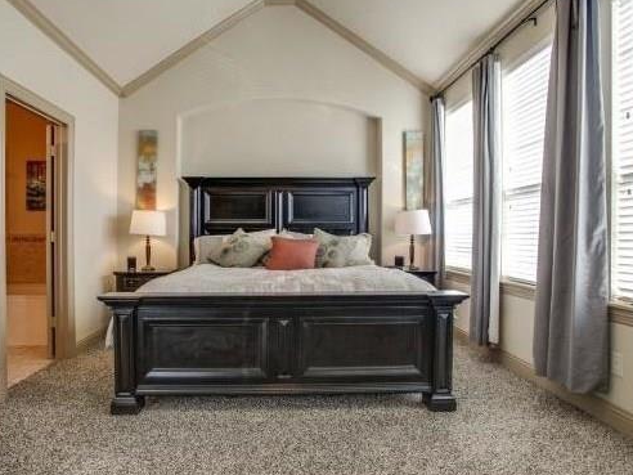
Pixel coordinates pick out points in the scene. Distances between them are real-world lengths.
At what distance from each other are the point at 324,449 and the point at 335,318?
748 millimetres

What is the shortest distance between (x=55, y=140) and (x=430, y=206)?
12.8 ft

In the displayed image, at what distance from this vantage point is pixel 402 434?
2170 millimetres

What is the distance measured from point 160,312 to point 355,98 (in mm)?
3497

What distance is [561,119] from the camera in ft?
8.34

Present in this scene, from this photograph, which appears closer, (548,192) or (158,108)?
(548,192)

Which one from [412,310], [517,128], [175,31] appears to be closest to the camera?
[412,310]

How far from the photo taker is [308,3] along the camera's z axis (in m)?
4.55

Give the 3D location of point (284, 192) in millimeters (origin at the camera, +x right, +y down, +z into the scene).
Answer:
(-372, -519, 4541)

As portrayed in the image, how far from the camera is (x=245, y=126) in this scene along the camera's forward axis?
4.75 m

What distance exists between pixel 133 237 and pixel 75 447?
2914mm

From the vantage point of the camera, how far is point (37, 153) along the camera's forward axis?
182 inches

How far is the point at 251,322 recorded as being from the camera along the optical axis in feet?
7.92

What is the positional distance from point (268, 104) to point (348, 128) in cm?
101

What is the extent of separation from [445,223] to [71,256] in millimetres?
3812

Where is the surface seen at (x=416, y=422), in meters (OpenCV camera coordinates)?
(0.56, 1.06, 2.31)

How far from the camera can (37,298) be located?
3.83 metres

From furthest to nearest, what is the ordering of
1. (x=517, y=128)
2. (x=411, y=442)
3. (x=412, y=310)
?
(x=517, y=128)
(x=412, y=310)
(x=411, y=442)

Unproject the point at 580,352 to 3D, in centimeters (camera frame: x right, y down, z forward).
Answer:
(151, 66, 241)

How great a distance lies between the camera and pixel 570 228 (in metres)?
2.50

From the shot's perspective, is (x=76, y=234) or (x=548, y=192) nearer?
(x=548, y=192)

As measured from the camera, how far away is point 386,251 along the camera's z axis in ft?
15.5

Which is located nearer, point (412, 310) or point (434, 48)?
point (412, 310)
